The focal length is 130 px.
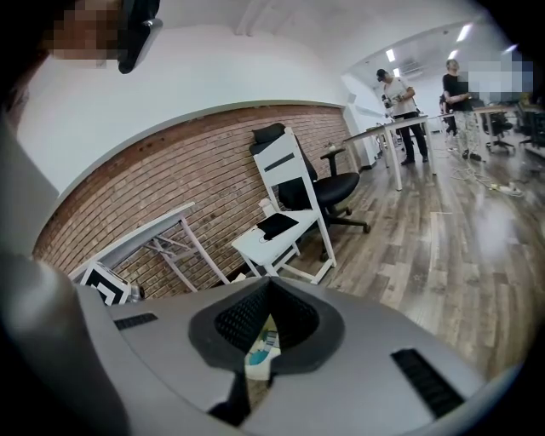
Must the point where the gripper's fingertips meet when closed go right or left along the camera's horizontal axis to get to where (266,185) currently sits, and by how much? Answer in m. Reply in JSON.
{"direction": "left", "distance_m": 0.042}

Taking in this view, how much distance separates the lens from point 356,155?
7.265ft

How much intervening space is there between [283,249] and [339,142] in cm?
223.2

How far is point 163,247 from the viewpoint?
75.6 centimetres

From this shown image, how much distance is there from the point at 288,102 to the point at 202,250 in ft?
5.673

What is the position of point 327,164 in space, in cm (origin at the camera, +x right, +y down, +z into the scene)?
(76.5, -71.7, 169.4)

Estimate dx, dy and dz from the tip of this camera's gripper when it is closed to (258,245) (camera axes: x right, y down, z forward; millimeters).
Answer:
(-63, 85, 451)

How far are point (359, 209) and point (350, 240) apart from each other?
1.668ft

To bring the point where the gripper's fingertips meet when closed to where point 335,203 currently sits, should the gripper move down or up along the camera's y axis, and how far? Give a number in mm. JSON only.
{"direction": "up", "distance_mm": 122}

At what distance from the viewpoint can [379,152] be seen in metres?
2.961

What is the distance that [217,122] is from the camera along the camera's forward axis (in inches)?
37.02

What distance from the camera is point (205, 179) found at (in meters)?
0.932

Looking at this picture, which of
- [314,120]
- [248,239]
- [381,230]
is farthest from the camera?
[314,120]

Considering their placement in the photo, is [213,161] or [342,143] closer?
[213,161]

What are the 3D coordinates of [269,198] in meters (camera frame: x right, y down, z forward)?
(-0.045, -0.153, 1.224)

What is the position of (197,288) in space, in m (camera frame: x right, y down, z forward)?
(-0.639, 0.612, 0.884)

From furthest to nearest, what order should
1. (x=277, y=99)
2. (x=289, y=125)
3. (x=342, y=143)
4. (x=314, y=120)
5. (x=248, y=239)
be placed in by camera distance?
(x=342, y=143), (x=314, y=120), (x=289, y=125), (x=277, y=99), (x=248, y=239)

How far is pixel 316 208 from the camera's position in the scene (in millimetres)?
633

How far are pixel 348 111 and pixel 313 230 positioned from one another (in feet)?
8.137

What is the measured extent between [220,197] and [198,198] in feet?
0.578

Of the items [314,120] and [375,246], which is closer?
[375,246]

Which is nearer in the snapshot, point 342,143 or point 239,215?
point 239,215

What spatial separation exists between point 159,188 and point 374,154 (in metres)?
4.009

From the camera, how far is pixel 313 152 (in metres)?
1.547

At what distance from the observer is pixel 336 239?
966mm

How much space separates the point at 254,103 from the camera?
100.5 cm

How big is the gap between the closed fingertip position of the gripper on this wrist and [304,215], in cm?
56.4
